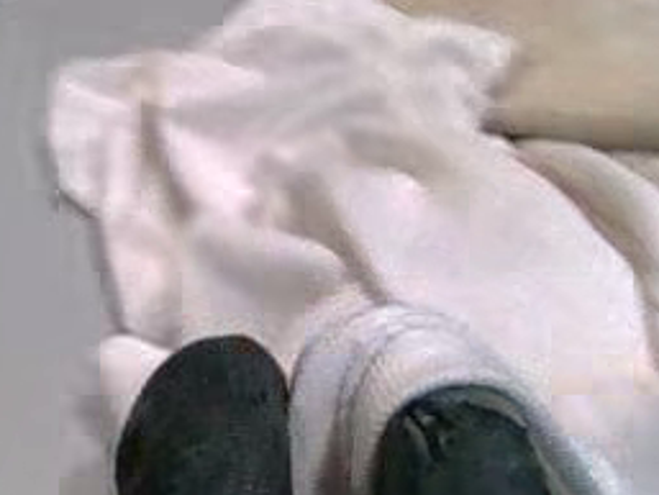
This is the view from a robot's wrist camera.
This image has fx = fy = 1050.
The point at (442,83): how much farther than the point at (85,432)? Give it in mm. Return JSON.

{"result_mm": 92}

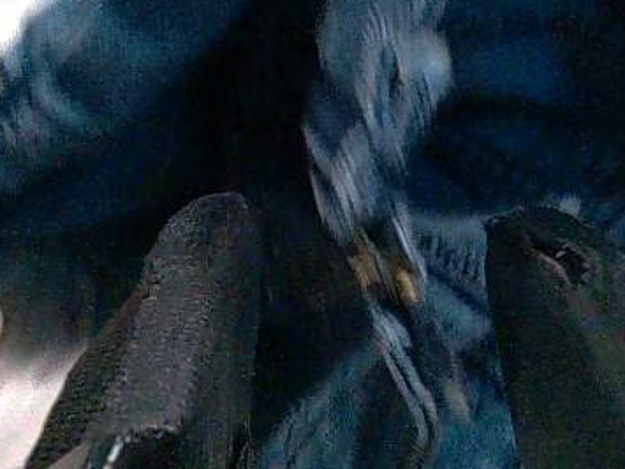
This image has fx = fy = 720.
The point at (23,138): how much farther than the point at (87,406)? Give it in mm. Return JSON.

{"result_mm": 47}

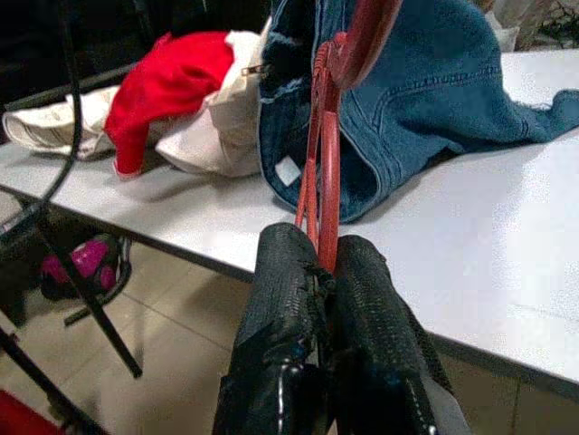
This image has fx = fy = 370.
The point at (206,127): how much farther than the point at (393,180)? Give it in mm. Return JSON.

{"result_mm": 95}

